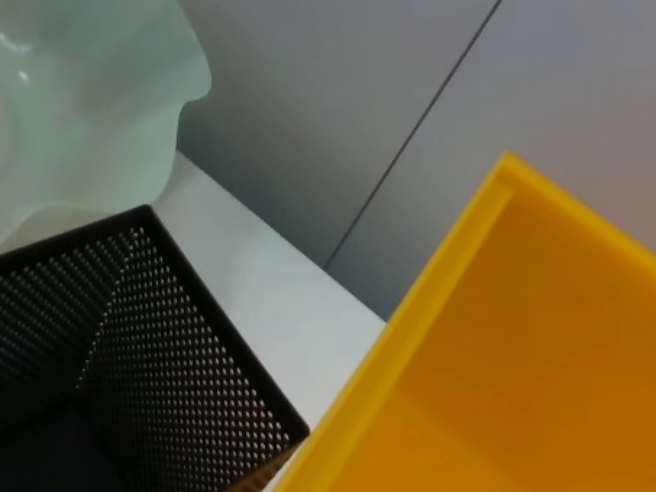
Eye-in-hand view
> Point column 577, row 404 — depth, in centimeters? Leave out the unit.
30.9
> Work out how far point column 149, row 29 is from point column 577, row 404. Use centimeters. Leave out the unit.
21.7
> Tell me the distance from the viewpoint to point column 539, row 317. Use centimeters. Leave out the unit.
29.7
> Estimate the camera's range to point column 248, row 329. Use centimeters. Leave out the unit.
34.3
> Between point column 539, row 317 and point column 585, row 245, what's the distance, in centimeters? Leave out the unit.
3.3
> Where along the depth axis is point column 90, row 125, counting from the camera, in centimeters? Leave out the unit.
35.9
